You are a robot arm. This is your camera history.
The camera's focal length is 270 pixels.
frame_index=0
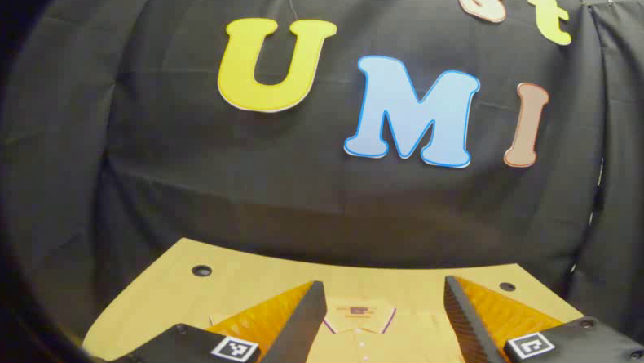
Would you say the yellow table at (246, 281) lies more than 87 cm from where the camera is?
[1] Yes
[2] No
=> [2]
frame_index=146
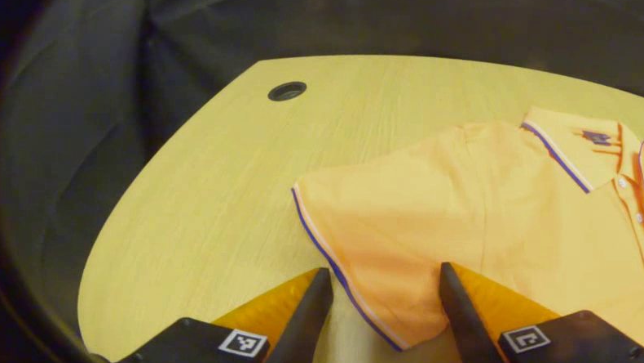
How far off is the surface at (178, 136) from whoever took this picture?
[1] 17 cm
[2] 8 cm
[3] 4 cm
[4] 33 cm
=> [4]
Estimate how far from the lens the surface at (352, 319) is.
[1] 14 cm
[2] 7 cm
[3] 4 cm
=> [1]
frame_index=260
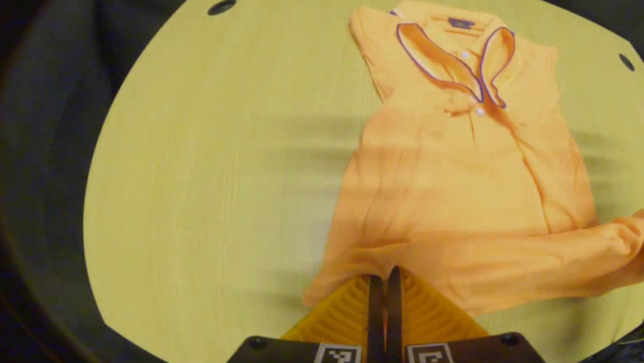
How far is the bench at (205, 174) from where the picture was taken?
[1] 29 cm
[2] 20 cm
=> [1]
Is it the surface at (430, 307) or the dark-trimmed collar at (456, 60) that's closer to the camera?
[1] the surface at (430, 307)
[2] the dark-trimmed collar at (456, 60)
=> [1]
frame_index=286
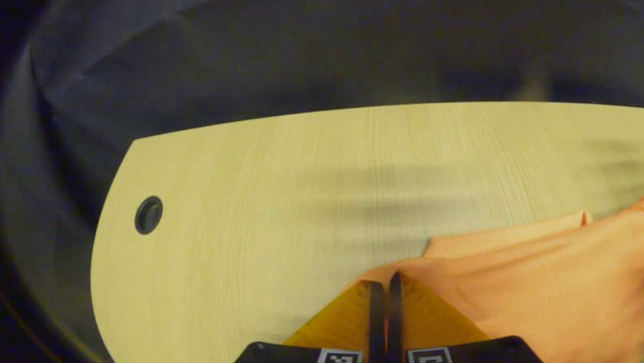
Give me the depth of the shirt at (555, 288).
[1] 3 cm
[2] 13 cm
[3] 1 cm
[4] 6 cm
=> [2]
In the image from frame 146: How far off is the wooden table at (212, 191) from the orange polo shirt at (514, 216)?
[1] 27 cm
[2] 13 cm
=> [1]
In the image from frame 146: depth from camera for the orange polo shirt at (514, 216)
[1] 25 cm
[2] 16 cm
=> [2]
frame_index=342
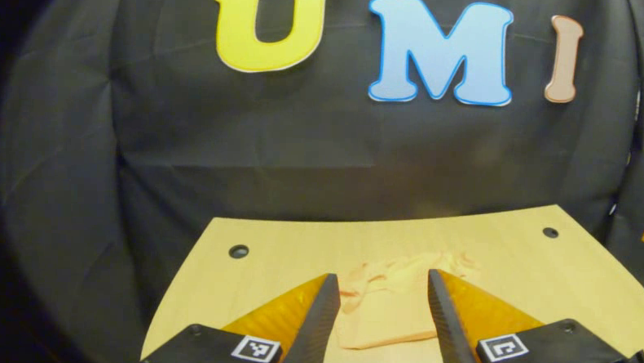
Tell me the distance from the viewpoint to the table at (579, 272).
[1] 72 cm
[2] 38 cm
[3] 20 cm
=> [2]
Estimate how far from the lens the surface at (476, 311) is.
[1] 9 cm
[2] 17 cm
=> [1]
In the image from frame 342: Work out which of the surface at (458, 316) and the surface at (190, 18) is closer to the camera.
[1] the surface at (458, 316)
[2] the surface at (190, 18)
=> [1]
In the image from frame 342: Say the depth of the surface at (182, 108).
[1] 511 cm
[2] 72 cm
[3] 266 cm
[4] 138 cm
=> [2]
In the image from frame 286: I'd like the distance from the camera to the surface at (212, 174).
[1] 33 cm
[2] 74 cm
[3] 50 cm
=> [1]
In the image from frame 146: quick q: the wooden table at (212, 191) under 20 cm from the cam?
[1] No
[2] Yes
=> [1]
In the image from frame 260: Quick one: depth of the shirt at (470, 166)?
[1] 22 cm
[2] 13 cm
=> [1]
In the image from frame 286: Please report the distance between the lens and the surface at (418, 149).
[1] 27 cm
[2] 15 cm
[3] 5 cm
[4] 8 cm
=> [1]
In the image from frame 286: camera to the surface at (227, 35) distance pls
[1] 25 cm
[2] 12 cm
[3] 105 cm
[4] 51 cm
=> [1]
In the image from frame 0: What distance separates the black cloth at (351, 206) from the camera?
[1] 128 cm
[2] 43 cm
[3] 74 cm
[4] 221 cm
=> [3]
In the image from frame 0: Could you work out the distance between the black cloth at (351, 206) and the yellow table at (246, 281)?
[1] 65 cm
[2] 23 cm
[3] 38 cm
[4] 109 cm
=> [3]
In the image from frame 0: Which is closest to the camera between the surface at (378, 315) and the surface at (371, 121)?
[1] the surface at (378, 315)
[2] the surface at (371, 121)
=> [1]
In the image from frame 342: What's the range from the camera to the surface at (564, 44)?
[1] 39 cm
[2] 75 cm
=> [1]
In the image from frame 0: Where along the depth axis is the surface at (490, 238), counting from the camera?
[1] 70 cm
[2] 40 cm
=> [1]
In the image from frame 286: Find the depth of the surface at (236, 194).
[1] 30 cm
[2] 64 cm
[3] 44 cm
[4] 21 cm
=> [1]
